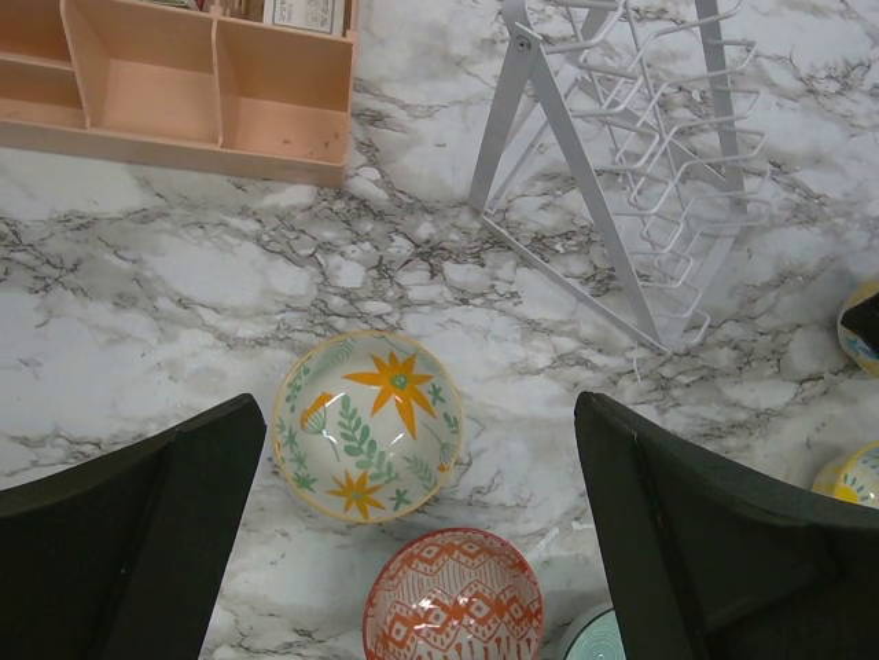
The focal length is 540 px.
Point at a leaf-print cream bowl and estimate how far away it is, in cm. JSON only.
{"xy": [367, 409], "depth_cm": 38.9}
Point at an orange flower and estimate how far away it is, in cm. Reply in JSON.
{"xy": [394, 377], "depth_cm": 38.8}
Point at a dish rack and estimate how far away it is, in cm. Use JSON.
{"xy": [669, 186], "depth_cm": 39.7}
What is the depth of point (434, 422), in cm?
37.6
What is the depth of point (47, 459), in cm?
35.2
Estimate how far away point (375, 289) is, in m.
0.41
